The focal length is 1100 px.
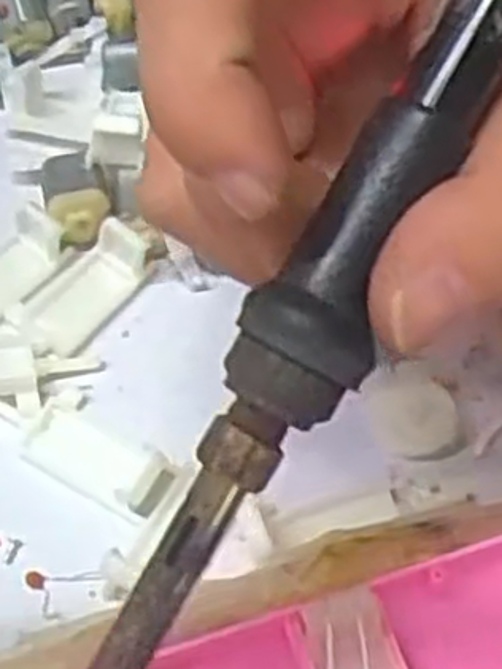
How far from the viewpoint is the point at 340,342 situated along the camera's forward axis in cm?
17.3

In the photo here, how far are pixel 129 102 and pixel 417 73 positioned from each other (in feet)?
0.648

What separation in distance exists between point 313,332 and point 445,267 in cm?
2.3

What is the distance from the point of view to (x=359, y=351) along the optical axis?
0.174m

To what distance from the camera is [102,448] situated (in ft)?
0.969

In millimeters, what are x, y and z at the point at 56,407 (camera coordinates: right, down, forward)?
(-53, 20, 301)

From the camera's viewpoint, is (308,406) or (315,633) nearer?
(308,406)

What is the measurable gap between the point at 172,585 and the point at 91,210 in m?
0.169

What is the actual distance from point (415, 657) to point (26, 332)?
0.472ft

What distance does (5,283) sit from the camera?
322mm

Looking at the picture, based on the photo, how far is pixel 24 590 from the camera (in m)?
0.277

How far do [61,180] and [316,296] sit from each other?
0.579ft

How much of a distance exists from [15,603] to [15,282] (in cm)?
9.5

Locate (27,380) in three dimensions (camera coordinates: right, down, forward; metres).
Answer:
(-0.061, 0.012, 0.298)

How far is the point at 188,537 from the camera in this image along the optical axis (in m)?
0.177

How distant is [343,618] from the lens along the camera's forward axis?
0.223 meters

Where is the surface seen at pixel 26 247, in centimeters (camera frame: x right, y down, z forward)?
(-6.8, -2.6, 32.9)

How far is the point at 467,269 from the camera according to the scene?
0.550 feet

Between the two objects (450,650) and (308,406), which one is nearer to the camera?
(308,406)

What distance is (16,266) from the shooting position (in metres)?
0.325
